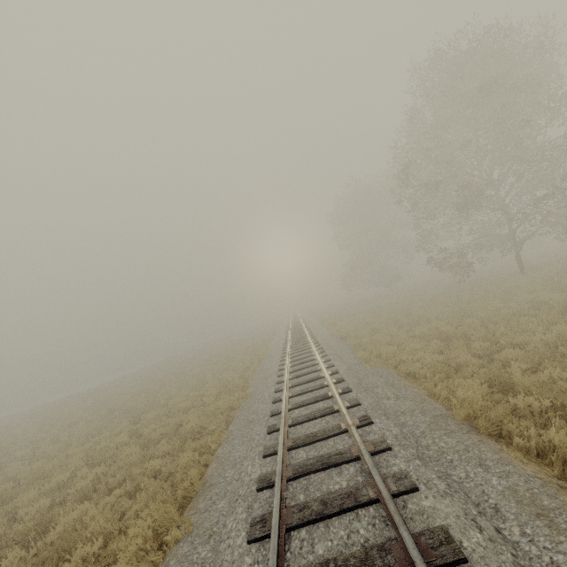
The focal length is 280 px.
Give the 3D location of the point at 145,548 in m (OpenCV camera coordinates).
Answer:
(-2.45, 4.72, 5.04)

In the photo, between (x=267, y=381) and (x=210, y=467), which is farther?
(x=267, y=381)

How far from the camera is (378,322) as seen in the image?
1980 centimetres

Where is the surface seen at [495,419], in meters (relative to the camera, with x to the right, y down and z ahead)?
(3.91, 2.51, 5.23)

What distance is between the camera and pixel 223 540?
429 cm

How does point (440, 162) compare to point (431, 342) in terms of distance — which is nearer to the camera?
point (431, 342)

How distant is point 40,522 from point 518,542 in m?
9.43

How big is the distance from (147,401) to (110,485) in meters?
8.77

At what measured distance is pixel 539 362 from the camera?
743cm

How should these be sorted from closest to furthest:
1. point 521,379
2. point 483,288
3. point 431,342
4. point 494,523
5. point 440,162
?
point 494,523 → point 521,379 → point 431,342 → point 483,288 → point 440,162

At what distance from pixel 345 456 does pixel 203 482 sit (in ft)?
11.3

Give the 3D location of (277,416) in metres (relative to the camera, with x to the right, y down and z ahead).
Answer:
(-0.17, 3.83, 8.14)

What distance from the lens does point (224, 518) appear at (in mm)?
4840

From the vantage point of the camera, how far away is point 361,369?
10469 millimetres

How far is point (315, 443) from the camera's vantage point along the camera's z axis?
6027 millimetres

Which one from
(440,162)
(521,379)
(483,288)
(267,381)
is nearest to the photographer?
(521,379)

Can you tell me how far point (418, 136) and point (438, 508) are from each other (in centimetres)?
2461

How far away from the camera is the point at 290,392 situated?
9.73 meters

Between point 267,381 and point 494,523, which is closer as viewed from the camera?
point 494,523

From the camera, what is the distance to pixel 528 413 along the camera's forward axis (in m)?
5.37

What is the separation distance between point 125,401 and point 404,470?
2169 centimetres

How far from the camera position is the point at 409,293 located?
30.9m
